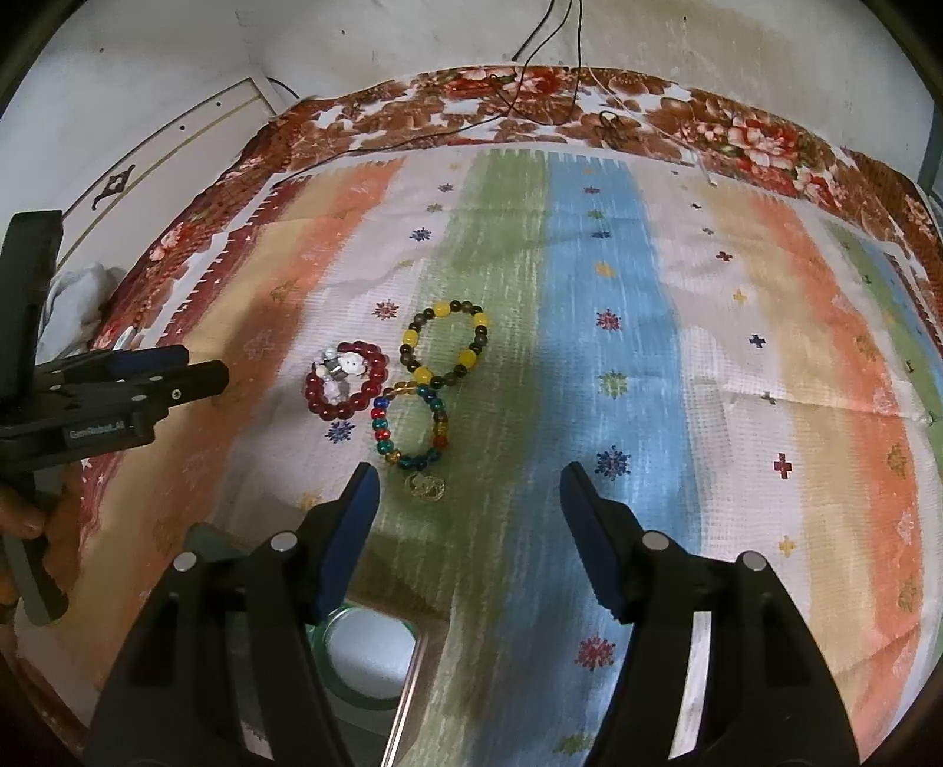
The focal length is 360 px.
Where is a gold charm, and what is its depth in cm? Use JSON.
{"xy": [430, 488], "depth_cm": 21.8}
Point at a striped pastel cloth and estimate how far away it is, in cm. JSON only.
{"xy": [731, 358], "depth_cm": 23.8}
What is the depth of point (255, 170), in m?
0.60
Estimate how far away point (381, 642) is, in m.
0.17
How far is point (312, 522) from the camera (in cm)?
8.4
